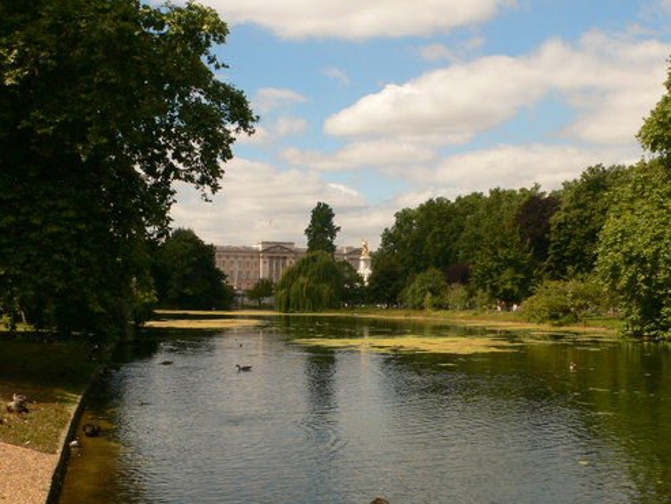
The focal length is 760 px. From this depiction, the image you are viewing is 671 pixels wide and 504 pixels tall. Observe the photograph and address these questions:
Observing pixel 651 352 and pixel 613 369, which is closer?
pixel 613 369

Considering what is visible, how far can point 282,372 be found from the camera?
31241 mm

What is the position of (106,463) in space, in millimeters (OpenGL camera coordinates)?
(-4546, -4209, -14791)

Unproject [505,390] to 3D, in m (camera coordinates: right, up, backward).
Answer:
(5.82, -4.74, -26.14)

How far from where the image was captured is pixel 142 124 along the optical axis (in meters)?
23.9

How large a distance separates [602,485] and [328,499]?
5154mm

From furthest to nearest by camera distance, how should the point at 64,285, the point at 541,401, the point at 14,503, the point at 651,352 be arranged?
the point at 651,352 > the point at 541,401 > the point at 64,285 > the point at 14,503

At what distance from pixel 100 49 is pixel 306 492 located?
42.1ft

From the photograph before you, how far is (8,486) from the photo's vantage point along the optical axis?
36.9 ft

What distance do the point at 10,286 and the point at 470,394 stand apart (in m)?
14.6

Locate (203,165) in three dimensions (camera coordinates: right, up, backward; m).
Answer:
(-4.68, 3.06, -26.78)

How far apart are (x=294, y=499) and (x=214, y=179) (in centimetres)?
1647

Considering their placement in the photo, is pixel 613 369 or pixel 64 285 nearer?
pixel 64 285

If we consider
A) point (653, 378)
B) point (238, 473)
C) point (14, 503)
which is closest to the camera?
point (14, 503)

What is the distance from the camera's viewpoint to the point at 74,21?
1972cm

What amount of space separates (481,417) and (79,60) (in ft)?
47.2

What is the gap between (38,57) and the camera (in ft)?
62.9

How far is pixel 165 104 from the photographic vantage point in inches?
896

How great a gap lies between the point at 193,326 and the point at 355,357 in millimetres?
33703

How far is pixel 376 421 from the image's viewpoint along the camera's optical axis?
66.8 feet

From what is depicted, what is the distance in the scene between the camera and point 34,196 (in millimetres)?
20117

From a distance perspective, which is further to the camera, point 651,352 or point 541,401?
point 651,352

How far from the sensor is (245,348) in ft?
142
